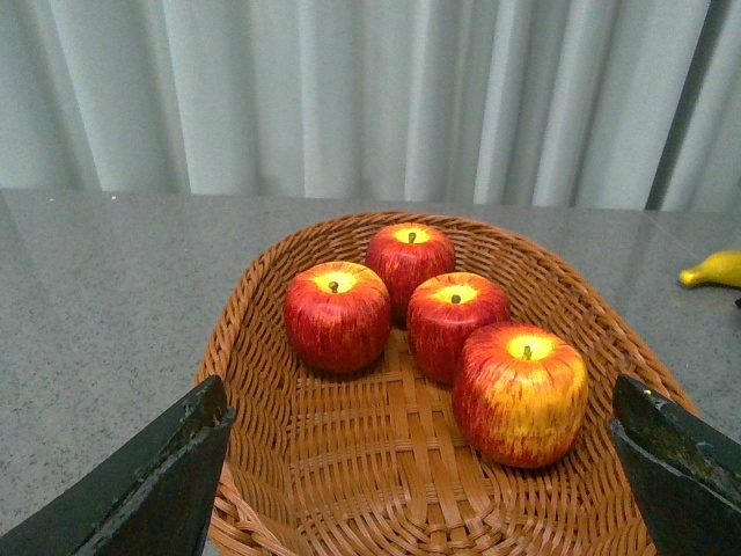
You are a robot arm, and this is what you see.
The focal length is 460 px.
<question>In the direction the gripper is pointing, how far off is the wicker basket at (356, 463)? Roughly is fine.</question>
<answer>Around 3 in to go.</answer>
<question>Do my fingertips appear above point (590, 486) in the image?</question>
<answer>Yes.</answer>
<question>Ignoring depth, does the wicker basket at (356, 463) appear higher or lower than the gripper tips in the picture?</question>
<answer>In the picture, the wicker basket at (356, 463) appears lower than the gripper tips.</answer>
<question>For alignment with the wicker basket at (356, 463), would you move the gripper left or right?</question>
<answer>Pretty sure it's left.</answer>
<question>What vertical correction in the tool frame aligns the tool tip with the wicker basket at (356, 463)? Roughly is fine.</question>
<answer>Go 5 in down.</answer>
